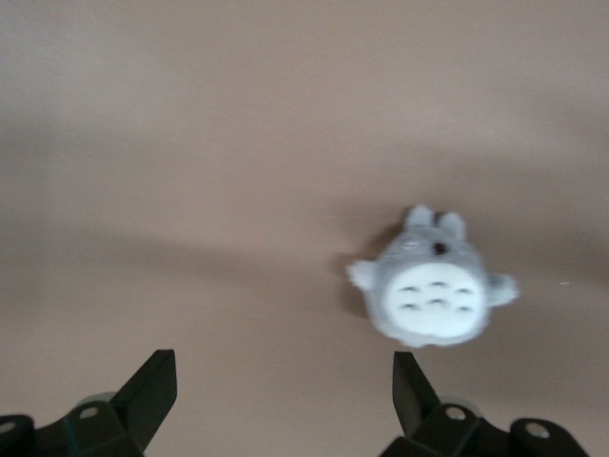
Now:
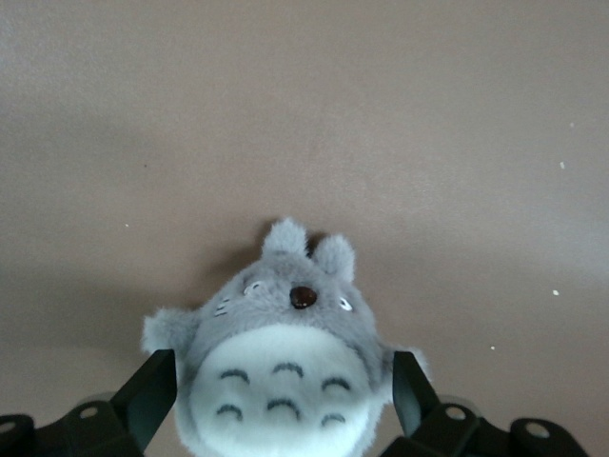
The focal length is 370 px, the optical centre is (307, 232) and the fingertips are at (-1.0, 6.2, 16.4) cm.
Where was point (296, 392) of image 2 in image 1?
[443, 296]
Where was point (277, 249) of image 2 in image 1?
[416, 224]
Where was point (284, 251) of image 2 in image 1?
[421, 224]
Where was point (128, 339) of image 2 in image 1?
[339, 278]
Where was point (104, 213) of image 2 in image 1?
[314, 211]
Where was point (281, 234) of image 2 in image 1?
[417, 215]
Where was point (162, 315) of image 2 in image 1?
[356, 264]
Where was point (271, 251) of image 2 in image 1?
[412, 225]
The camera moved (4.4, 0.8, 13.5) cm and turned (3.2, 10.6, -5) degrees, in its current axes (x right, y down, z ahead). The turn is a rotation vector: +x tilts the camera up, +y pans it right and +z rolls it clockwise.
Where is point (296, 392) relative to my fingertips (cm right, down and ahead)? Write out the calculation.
In image 1: (443, 296)
Lens distortion: small
Corrected for the turn = (443, 296) rotated by (-3.2, -10.6, 5) degrees = (364, 322)
Shift in y = 322 - 392 = -70 px
Pixels from centre = 322 - 232 = 90 px
Depth = (focal length * move down - pixels from centre * move ahead) / shift = (370 * 0.8 - 90 * 13.5) / (-70) = (296 - 1215) / (-70) = -919 / (-70) = 13.1 cm
Right of the camera = (x - centre x) * depth / focal length = (296 - 307) * 13.1 / 370 = -0.4 cm
Down from the camera = (y - centre y) * depth / focal length = (392 - 232) * 13.1 / 370 = 5.7 cm
From the fingertips = (right, down, depth) - fingertips = (-0.4, 5.7, 13.1) - (-1.0, 6.2, 16.4) = (0.6, -0.5, -3.3) cm
Would closing now pinch that exact spot? maybe
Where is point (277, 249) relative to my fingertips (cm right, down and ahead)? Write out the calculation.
In image 1: (416, 224)
Lens distortion: small
Corrected for the turn = (416, 224) rotated by (-3.2, -10.6, 5) degrees = (344, 251)
Shift in x = 344 - 277 = 67 px
Pixels from centre = 344 - 307 = 37 px
Depth = (focal length * move right - pixels from centre * move ahead) / shift = (370 * 4.4 - 37 * 13.5) / 67 = (1628 - 499.5) / 67 = 1128.5 / 67 = 16.8 cm
Right of the camera = (x - centre x) * depth / focal length = (277 - 307) * 16.8 / 370 = -1.4 cm
Down from the camera = (y - centre y) * depth / focal length = (249 - 232) * 16.8 / 370 = 0.8 cm
From the fingertips = (right, down, depth) - fingertips = (-1.4, 0.8, 16.8) - (-1.0, 6.2, 16.4) = (-0.4, -5.4, 0.4) cm
Would closing now pinch that exact spot? no
